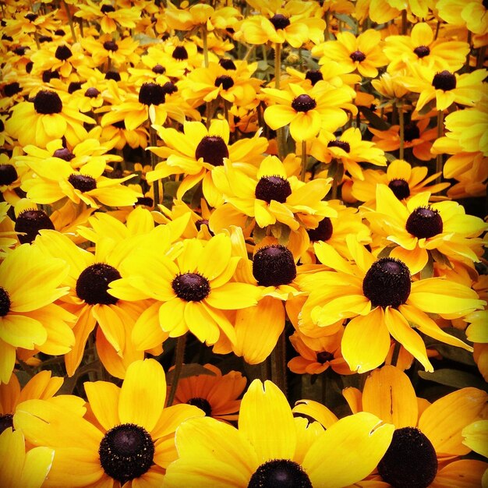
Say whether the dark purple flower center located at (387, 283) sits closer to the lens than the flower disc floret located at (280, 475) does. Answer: no
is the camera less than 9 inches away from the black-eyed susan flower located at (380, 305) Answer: no
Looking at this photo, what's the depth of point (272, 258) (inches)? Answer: around 15.4 inches
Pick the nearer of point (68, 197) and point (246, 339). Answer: point (246, 339)
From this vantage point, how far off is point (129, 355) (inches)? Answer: around 14.7 inches
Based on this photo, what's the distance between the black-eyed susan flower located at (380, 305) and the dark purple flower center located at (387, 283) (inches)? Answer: around 0.4 inches
